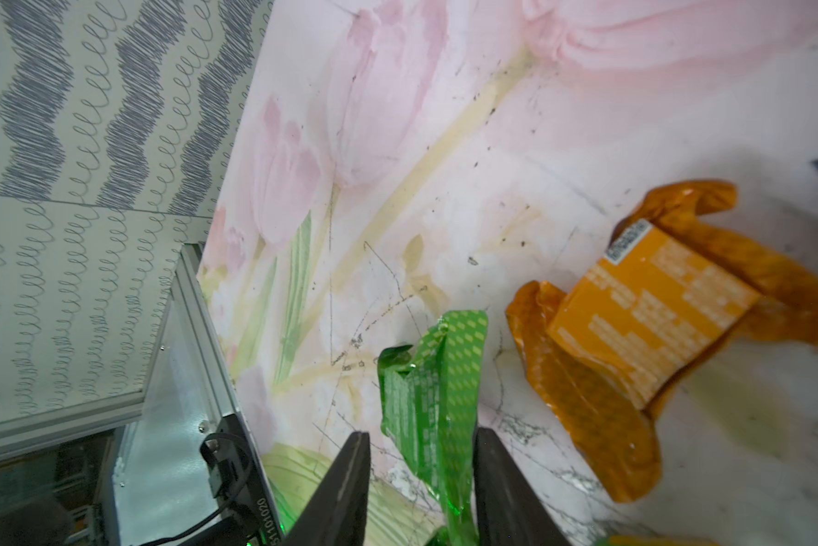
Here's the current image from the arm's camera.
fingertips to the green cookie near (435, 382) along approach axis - 2.1cm.
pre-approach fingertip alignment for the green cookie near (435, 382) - Right by 0.6cm / up by 0.4cm.
